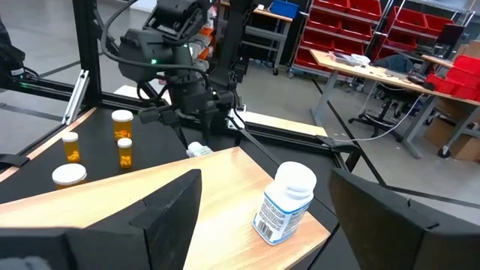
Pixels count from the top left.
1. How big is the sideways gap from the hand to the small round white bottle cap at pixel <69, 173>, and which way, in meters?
left 0.29
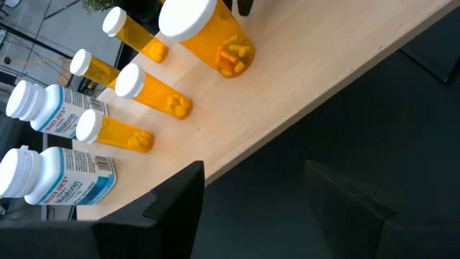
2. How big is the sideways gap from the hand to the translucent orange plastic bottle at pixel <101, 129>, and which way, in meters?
left 0.12
